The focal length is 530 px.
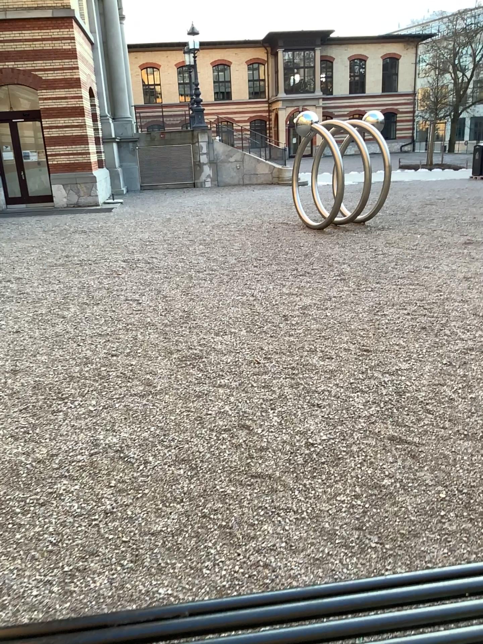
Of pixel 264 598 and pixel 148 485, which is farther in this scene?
pixel 148 485

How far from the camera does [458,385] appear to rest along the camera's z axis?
12.0 ft

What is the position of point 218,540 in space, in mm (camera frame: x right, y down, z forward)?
(-92, 965, 2279)

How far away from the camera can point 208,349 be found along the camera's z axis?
4434 mm

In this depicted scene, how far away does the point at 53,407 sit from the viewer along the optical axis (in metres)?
3.54

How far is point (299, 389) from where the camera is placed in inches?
144

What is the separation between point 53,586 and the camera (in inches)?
81.5

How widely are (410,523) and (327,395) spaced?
1304 mm

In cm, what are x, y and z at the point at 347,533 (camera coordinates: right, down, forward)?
(46, 94, 229)

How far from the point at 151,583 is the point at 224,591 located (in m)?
0.29

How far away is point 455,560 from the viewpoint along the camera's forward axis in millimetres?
2094

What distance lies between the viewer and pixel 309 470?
2750 mm

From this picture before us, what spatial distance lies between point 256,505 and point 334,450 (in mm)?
627

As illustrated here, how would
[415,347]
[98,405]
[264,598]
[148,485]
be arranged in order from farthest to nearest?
1. [415,347]
2. [98,405]
3. [148,485]
4. [264,598]

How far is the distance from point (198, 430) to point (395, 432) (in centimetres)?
114

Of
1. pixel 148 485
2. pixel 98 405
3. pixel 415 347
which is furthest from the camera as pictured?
pixel 415 347

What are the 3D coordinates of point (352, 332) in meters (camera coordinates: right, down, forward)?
(0.98, 0.15, 4.69)

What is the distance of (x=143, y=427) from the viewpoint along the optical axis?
3.23m

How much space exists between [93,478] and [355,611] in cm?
173

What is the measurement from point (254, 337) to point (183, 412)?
1426 millimetres

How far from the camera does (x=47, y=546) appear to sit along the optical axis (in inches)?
90.0
